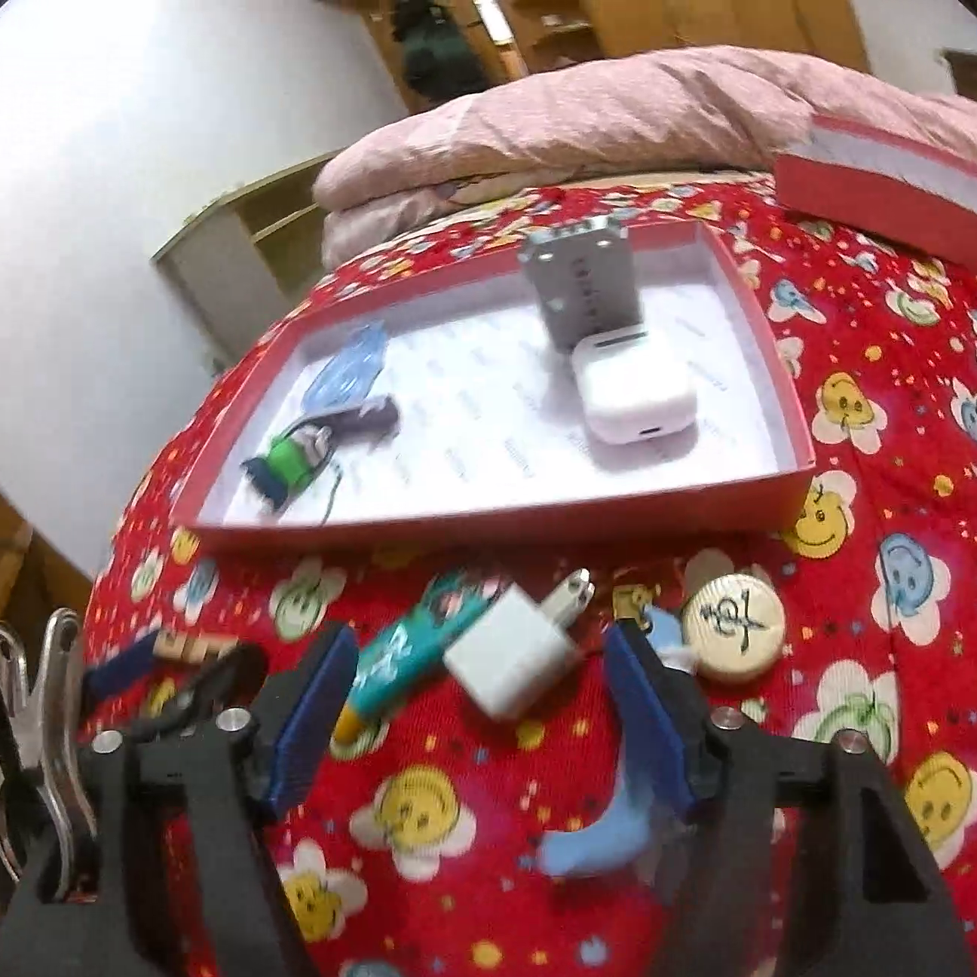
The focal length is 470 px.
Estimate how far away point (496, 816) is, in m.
0.114
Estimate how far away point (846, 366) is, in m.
0.150
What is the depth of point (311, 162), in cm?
122.2
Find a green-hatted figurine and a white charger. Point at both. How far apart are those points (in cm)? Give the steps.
Green-hatted figurine: pixel (294, 457), depth ≈ 21.9 cm
White charger: pixel (516, 651), depth ≈ 11.8 cm
Difference in the image plane ≈ 12.1 cm
Depth difference = 21.9 − 11.8 = 10.1 cm
Straight-line distance = √(difference in the image plane² + depth difference²) = √(12.1² + 10.1²) = 15.8 cm
